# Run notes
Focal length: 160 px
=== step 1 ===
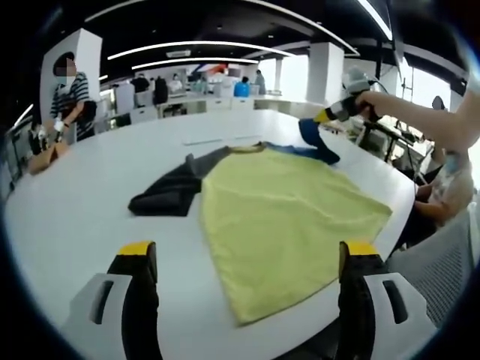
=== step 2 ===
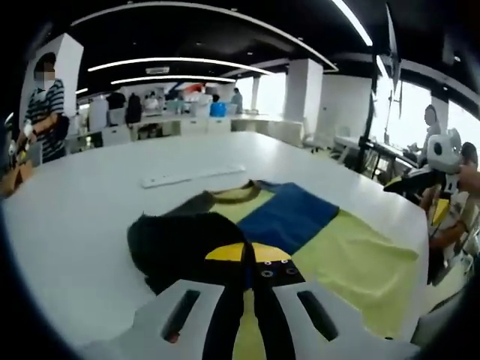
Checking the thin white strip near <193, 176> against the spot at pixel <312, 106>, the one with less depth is the thin white strip near <193, 176>.
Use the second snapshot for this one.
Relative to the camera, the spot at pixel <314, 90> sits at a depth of 3.48 meters.
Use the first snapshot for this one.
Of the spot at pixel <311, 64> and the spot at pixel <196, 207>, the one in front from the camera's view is the spot at pixel <196, 207>.
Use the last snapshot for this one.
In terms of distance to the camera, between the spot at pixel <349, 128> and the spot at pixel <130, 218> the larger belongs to the spot at pixel <349, 128>.
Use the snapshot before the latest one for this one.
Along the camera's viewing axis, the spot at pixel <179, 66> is 4.48 meters out.
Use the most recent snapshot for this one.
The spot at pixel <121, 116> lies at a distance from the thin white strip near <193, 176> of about 2.02 meters.
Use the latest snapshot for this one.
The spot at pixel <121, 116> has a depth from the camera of 1.50 meters.
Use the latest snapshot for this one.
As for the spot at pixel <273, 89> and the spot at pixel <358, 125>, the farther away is the spot at pixel <273, 89>.
